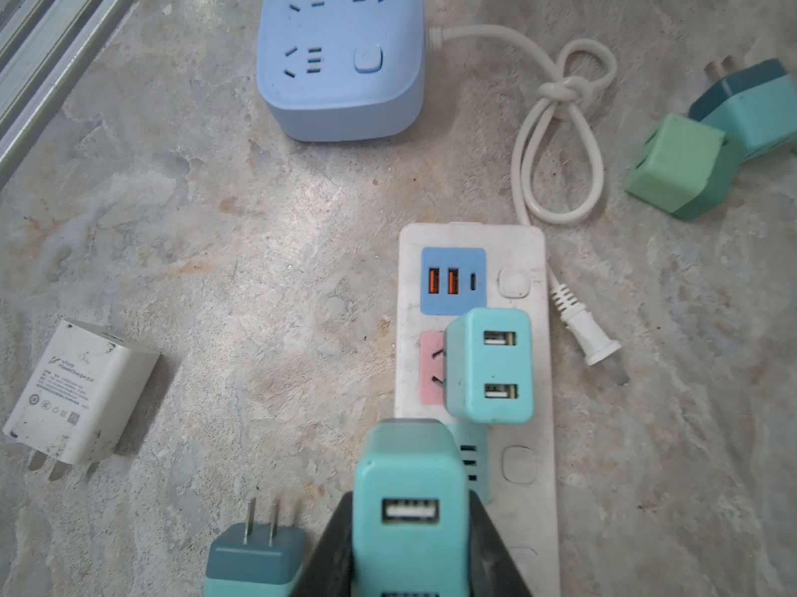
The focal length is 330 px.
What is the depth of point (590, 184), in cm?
23.0
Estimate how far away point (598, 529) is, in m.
0.192
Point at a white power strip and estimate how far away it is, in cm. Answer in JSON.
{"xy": [523, 508], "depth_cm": 16.6}
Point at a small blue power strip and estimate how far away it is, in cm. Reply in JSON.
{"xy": [340, 56], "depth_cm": 20.0}
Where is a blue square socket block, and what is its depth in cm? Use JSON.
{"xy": [752, 104], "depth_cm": 20.7}
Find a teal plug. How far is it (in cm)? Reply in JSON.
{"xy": [490, 388], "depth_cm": 13.1}
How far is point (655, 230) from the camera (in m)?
0.225
